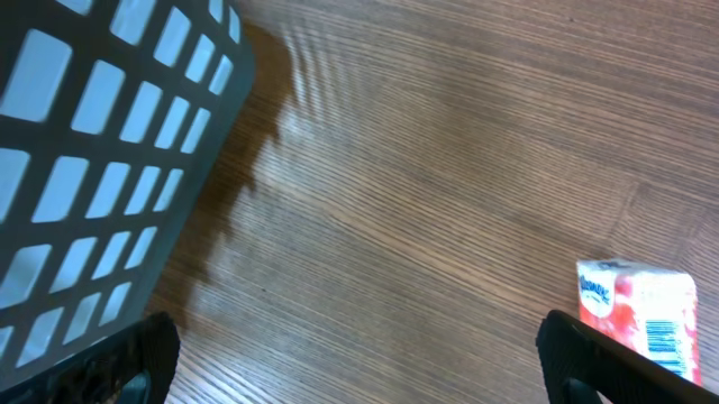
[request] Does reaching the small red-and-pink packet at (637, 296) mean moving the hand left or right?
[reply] My answer: right.
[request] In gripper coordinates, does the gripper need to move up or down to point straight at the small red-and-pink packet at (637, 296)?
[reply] The gripper should go down.
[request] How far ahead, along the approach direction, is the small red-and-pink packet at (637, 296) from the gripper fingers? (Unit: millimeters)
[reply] 57 mm more.
